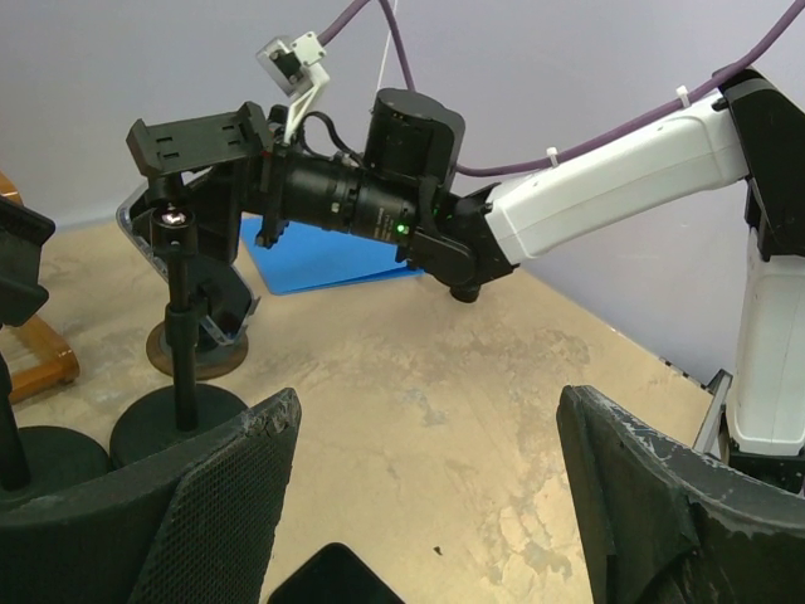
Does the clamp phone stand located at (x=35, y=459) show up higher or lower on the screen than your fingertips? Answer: Lower.
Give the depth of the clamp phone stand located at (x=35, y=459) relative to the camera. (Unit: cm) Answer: ~39.5 cm.
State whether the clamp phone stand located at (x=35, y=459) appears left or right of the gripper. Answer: Left.
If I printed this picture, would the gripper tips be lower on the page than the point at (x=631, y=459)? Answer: No.
